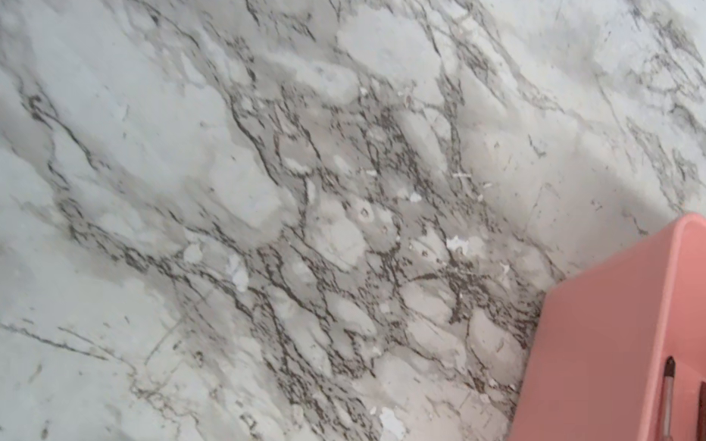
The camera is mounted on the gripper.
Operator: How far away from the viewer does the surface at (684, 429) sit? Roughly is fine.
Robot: 26 centimeters
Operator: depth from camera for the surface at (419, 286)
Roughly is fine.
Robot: 23 centimeters
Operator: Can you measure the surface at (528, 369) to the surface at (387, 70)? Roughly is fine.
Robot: 15 centimeters
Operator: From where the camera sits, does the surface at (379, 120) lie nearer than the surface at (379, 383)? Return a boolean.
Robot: false
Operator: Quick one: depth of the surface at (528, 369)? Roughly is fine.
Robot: 23 centimeters
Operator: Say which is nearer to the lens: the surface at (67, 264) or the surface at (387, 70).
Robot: the surface at (67, 264)
